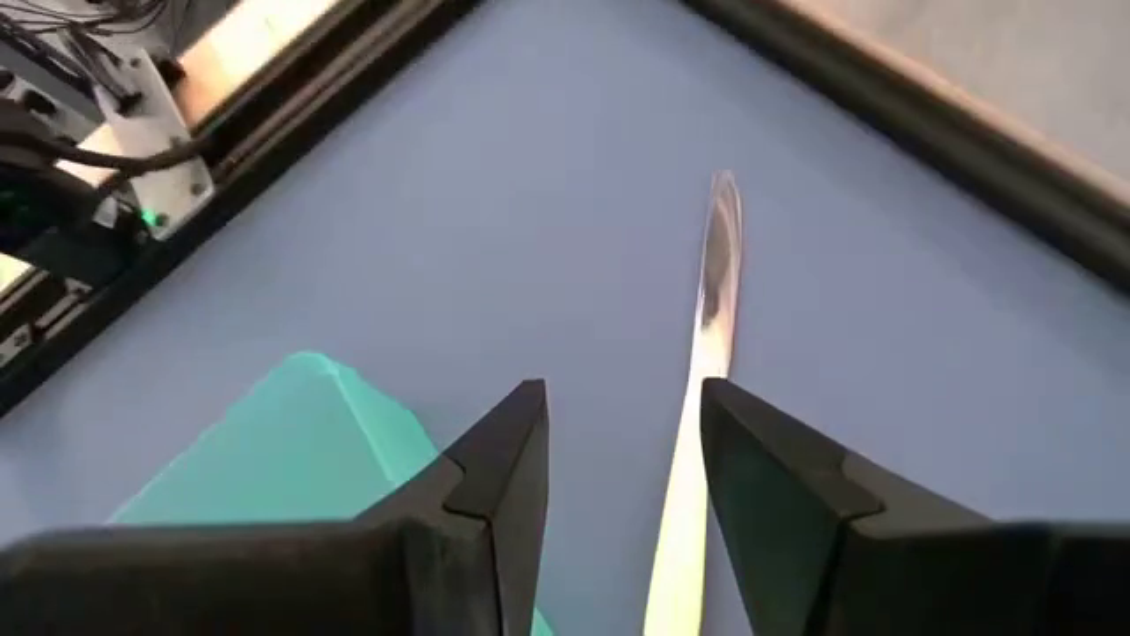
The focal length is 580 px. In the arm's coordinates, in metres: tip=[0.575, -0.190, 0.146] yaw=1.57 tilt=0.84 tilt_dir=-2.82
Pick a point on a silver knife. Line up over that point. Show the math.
Silver knife: pixel (684, 514)
Where the gripper would land: (706, 504)
Gap right in the image: about -0.008 m
Gap up in the image: about -0.005 m
Image right, in the arm's axes = (cos(yaw), sin(yaw)) = (cos(1.57), sin(1.57)) = (0.001, 1.000)
Image up, in the arm's axes = (-sin(yaw), cos(yaw)) = (-1.000, 0.001)
Move = gap right * image right + gap up * image up = -0.008 * (0.001, 1.000) + (-0.005) * (-1.000, 0.001) = (0.005, -0.008) m
Goal = tip + move = (0.575, -0.190) + (0.005, -0.008) = (0.580, -0.198) m
Length of the move = sqrt(0.005^2 + (-0.008)^2) = 0.009 m
Lined up already (within 0.02 m)? 0.009 < 0.02, so yes
